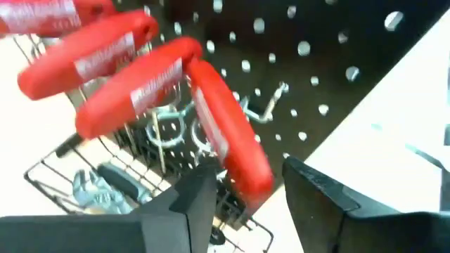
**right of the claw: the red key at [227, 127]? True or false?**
False.

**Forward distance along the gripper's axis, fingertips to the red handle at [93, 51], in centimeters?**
2.7 cm.

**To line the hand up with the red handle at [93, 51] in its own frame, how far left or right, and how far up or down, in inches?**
3.2 in to the left, 2.0 in up.

